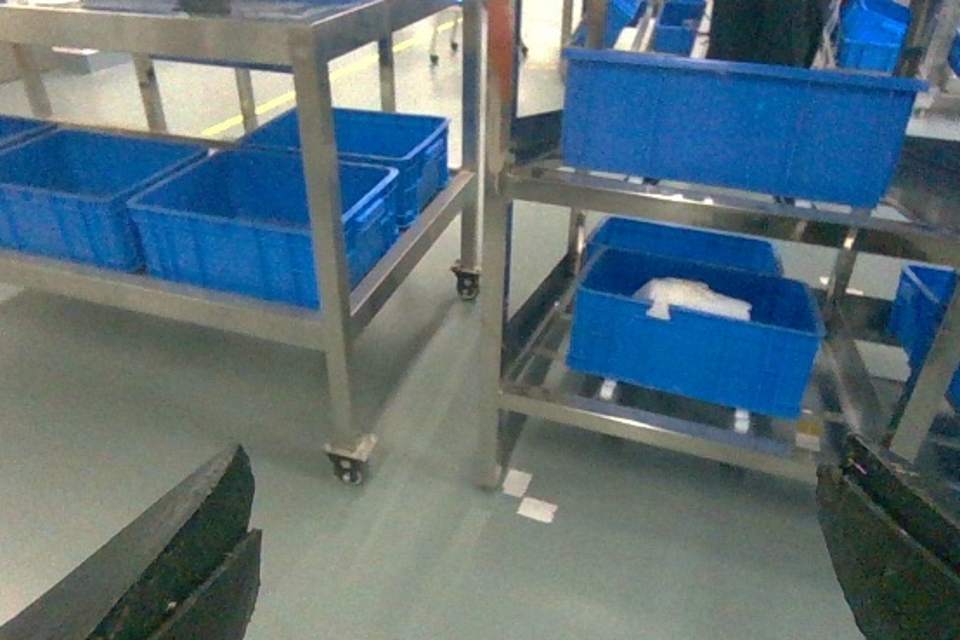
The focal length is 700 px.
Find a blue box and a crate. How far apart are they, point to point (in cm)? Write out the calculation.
Blue box: at (782, 130), depth ~ 95.4 cm
Crate: at (751, 365), depth ~ 120.0 cm
Difference across the image ~ 34.8 cm
Depth difference = 120.0 - 95.4 = 24.6 cm
Straight-line distance = sqrt(difference across the image**2 + depth difference**2) = sqrt(34.8**2 + 24.6**2) = 42.6 cm
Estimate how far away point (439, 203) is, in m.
1.676
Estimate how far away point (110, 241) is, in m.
1.347
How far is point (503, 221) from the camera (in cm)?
109.5
